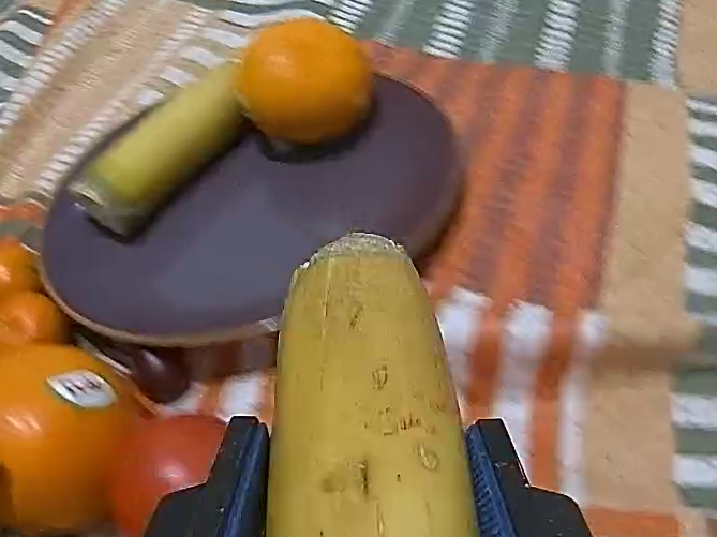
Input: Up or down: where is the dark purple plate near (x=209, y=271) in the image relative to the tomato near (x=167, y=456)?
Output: up
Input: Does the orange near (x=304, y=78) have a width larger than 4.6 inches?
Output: no
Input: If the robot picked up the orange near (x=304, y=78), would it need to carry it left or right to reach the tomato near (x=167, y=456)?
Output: left
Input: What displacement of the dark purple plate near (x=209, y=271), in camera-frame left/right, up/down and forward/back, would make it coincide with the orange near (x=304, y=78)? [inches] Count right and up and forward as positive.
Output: 1.5, 3.4, 0.7
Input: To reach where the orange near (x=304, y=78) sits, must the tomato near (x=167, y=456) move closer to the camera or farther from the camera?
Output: farther
